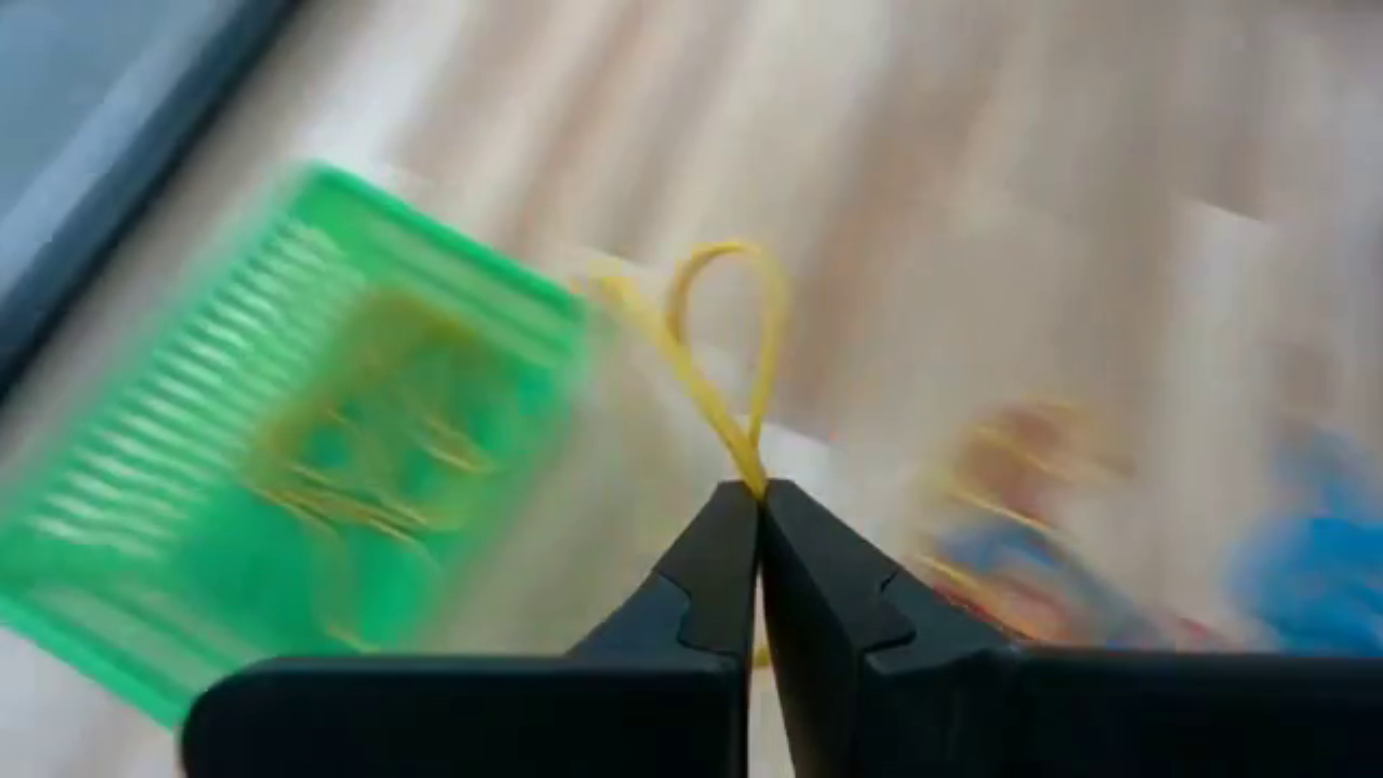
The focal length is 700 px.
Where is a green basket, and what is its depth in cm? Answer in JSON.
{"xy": [301, 498], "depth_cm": 23.8}
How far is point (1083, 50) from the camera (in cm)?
34.5
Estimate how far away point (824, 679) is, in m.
0.069
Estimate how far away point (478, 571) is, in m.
0.242
